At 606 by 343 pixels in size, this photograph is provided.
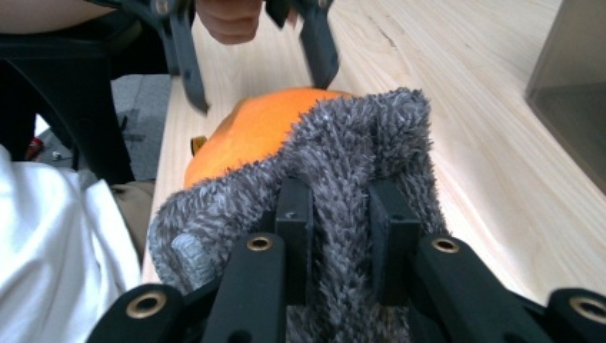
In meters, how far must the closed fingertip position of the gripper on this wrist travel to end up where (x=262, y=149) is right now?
0.028

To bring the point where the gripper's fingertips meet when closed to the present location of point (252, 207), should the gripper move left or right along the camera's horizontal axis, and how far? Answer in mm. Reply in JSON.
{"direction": "left", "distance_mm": 23}

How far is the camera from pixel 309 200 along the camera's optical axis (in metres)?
0.076

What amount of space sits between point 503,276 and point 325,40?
172mm

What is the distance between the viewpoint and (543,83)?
0.262 metres

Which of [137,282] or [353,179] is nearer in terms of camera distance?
[353,179]

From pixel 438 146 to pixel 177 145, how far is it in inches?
9.00

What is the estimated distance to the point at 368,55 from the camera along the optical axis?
1.198ft

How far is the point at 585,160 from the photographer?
23.0 cm

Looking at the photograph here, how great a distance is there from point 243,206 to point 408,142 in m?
0.048

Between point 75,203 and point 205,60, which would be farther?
point 205,60

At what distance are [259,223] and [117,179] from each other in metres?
0.518

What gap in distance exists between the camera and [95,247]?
0.920 feet

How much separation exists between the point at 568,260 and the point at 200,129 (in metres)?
0.296

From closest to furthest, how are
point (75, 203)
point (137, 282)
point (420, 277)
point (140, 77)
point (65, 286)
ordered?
1. point (420, 277)
2. point (65, 286)
3. point (137, 282)
4. point (75, 203)
5. point (140, 77)

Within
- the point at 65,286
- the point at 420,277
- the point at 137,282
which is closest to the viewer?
the point at 420,277

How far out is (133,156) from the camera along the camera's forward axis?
1.243m

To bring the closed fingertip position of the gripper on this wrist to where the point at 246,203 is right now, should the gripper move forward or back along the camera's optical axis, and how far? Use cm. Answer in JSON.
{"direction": "back", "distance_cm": 2.8}

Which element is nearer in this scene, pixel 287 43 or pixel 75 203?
pixel 75 203

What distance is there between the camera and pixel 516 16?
0.404 m

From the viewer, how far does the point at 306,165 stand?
82mm

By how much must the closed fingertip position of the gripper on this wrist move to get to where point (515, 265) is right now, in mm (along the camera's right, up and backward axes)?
(121, -51, -76)

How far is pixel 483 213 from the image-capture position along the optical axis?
0.214 meters

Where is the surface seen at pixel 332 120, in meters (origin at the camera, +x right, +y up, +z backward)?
(0.008, 0.013, -0.082)

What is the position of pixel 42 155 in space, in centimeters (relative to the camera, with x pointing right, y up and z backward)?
(-104.4, 6.5, -123.5)

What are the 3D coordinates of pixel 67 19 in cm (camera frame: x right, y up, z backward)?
(-25.0, 16.2, -32.8)

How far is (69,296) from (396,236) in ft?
0.924
